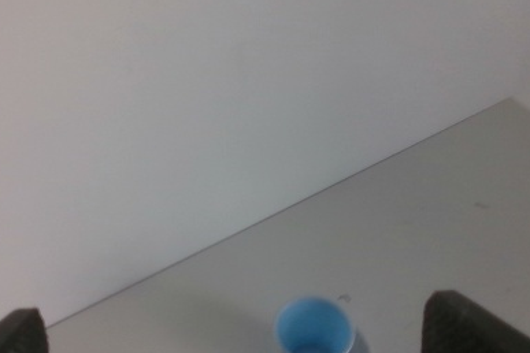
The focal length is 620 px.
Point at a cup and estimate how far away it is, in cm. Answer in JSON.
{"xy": [312, 324], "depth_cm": 62.8}
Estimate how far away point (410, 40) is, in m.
0.655
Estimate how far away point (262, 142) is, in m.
0.650
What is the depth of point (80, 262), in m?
0.630
